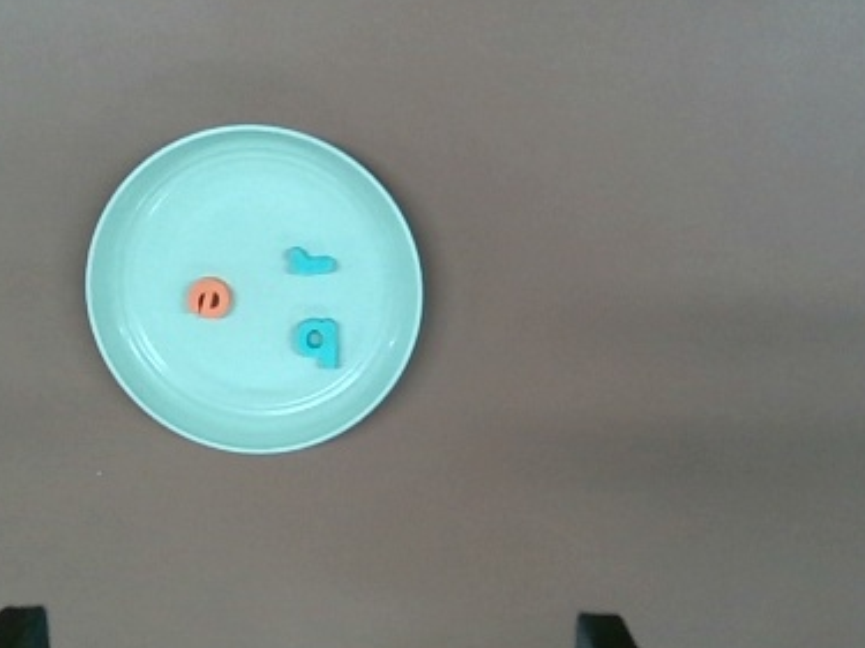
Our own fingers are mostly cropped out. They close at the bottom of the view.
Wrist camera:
Q1. Left or right of the gripper: the green plate at (241, 404)?
A1. left

Q2. Along the gripper's forward direction, how far do the fingertips have left to the green plate at (241, 404) in cm? Number only.
A2. 40

